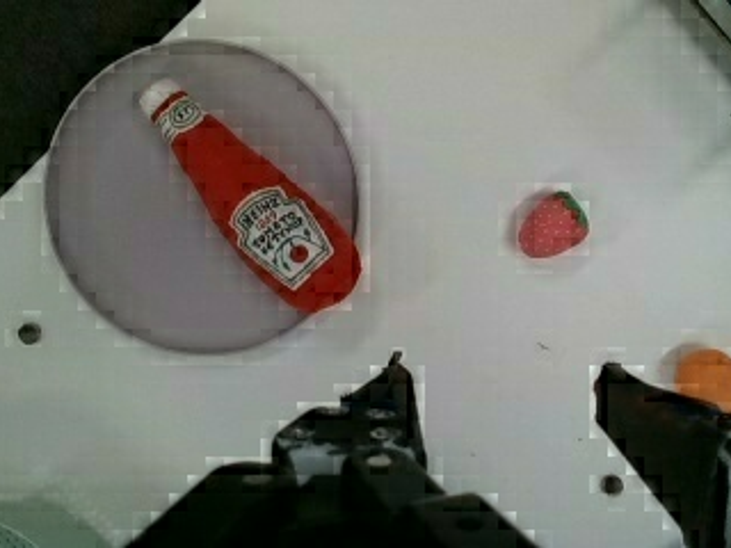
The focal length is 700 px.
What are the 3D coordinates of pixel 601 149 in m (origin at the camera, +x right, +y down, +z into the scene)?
(0.191, -0.101, 0.569)

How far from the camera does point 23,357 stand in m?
0.55

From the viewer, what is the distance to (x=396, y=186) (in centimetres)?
55.5

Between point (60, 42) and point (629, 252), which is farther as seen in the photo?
point (60, 42)

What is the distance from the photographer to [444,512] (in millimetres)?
88

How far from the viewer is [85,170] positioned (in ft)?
1.75

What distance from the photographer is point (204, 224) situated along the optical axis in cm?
54.3

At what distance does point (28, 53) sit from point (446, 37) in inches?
39.48

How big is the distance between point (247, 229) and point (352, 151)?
0.11 metres

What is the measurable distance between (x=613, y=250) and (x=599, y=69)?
146 mm

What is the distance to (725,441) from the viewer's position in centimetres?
12.3

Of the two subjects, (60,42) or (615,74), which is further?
(60,42)

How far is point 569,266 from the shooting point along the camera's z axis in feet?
1.87

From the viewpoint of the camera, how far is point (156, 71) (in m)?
0.53

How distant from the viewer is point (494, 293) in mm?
563

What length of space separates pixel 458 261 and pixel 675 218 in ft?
0.60

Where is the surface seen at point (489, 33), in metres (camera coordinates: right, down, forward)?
(0.099, -0.191, 0.558)

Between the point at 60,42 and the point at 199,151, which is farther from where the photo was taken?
the point at 60,42

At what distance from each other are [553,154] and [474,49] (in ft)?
0.35

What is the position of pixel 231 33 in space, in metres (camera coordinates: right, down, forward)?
(-0.103, -0.187, 0.546)

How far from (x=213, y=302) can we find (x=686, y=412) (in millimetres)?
443
